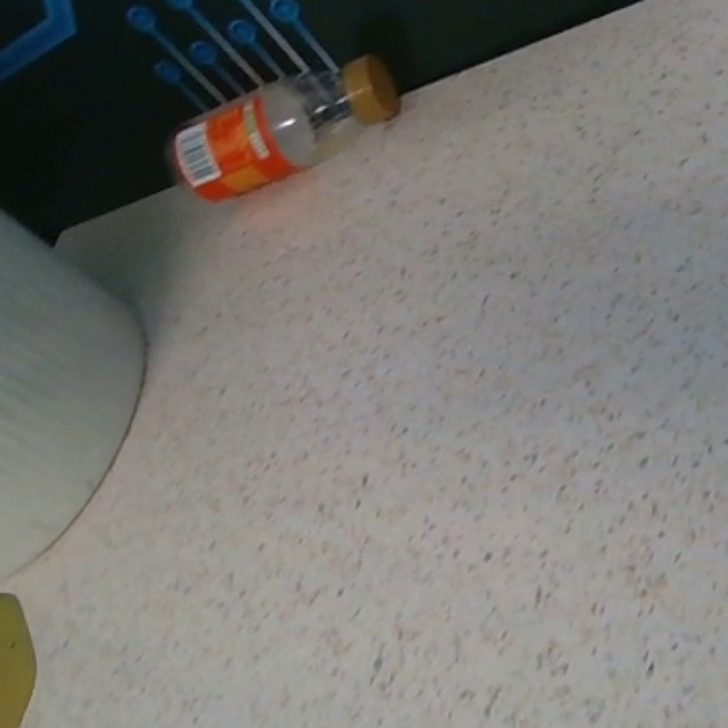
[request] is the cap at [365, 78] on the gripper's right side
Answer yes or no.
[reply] no
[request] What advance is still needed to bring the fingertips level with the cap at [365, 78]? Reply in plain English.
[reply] To be level with the cap at [365, 78], the gripper must still advance 431 mm.
